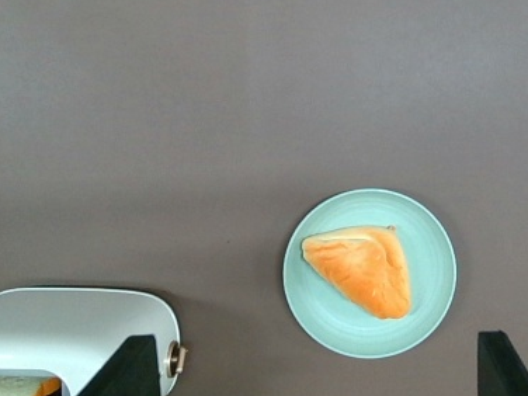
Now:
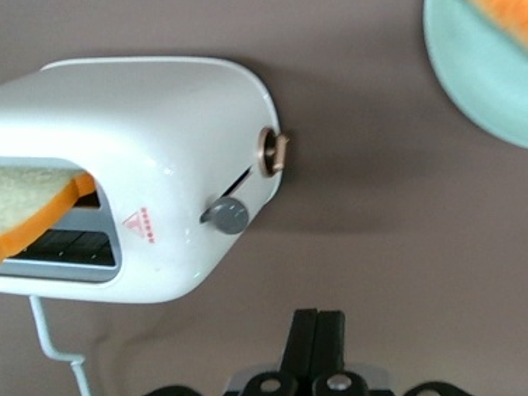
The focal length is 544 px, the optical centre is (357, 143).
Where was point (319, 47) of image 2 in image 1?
[214, 285]
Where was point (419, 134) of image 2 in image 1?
[277, 345]
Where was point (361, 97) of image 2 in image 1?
[239, 319]
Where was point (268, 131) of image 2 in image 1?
[175, 344]
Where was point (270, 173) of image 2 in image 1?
[172, 374]
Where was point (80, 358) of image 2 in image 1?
out of view
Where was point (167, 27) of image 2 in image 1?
[107, 267]
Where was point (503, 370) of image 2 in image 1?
out of view
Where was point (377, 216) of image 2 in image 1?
out of view
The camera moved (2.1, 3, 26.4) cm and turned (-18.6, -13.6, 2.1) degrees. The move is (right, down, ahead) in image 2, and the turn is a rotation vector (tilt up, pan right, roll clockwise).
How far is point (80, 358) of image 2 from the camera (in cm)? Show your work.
Match in image 1: out of view, so can't triangulate
Depth ≈ 59.3 cm
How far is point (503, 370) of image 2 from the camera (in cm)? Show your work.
Match in image 1: out of view, so can't triangulate
Depth ≈ 50.9 cm
